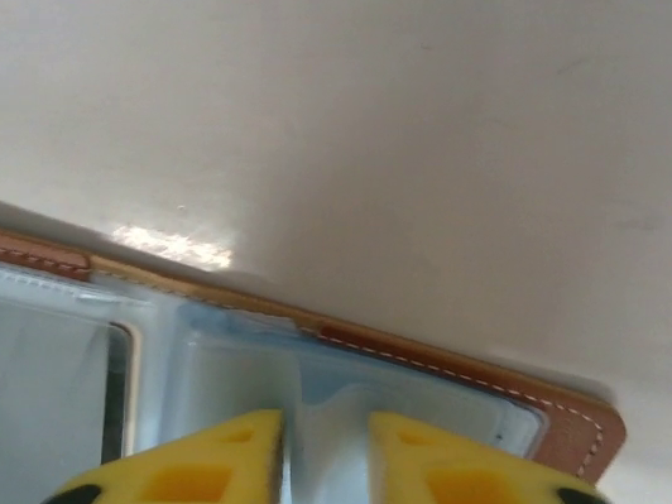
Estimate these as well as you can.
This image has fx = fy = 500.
Q: how far away is the spot at column 370, row 350 from the camera in this shot
Round it. Tell me briefly.
A: Roughly 9 cm.
Q: Estimate the distance from the camera to the spot at column 52, row 144. Round it. Answer in a sentence.
A: It's roughly 8 cm from the lens.
Q: the spot at column 533, row 128 further than 20 cm from cam
True or false?
A: False
Q: Camera-to-spot at column 272, row 158 range? Round it. Tell me briefly.
A: 8 cm, roughly.
Q: Of the spot at column 105, row 479 and the spot at column 32, row 190, which has the smaller depth? Answer in a sentence.
A: The spot at column 105, row 479 is closest.
Q: Check: the spot at column 94, row 305 nearer than 20 cm to camera? True or false?
A: True
